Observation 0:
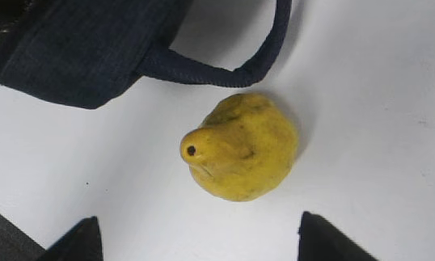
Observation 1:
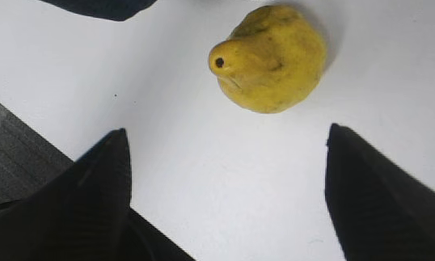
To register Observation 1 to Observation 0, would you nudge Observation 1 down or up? down
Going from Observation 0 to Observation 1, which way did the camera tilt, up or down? down
